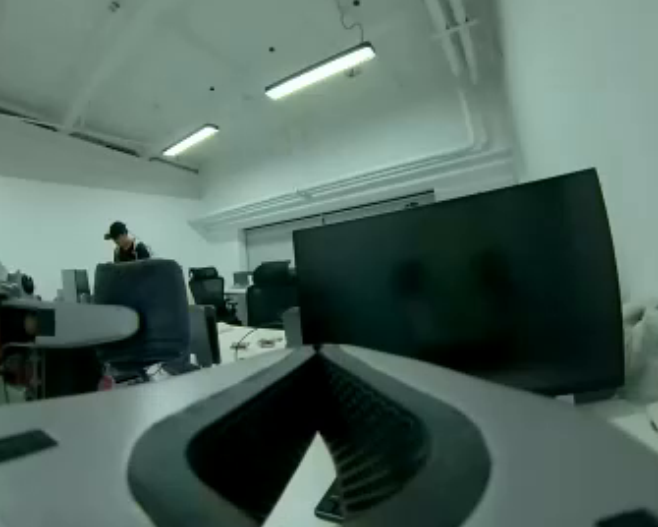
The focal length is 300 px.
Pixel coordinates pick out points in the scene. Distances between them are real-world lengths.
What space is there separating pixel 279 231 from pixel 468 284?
460.5 cm

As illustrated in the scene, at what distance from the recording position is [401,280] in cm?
55.8

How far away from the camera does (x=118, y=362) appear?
21.1 centimetres

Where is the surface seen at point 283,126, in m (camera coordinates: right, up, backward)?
(-0.714, 2.106, -4.254)

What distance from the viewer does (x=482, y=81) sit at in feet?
8.910

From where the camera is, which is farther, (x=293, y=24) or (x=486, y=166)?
(x=486, y=166)

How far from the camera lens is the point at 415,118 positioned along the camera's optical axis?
3.291m

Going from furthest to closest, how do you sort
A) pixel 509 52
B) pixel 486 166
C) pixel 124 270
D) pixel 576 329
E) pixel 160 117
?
pixel 160 117 → pixel 486 166 → pixel 509 52 → pixel 576 329 → pixel 124 270

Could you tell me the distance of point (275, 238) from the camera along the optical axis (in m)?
4.985

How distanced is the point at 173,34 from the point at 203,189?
342.9 centimetres

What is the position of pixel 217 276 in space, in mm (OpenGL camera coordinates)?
(-1577, -213, -4111)

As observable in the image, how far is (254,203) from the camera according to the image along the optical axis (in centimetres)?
426.1

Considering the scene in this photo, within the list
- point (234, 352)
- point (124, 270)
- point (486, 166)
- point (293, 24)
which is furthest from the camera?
point (486, 166)

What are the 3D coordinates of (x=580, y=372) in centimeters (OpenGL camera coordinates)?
(40.9, -19.9, -41.0)

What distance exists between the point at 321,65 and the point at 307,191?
69.95 inches

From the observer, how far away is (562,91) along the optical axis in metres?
1.083

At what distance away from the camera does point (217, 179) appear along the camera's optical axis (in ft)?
16.830

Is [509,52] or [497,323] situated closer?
[497,323]

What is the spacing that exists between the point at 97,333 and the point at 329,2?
3054 mm

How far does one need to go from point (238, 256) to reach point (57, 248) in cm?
291.7

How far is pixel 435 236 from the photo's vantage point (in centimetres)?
52.1

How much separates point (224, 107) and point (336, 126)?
1648mm

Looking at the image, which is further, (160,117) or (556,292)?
(160,117)
